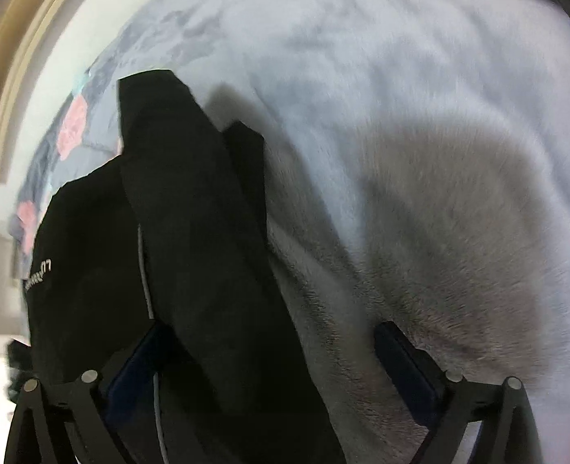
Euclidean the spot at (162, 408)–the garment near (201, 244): 80 mm
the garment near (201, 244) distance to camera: 96 mm
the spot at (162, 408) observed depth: 85 mm
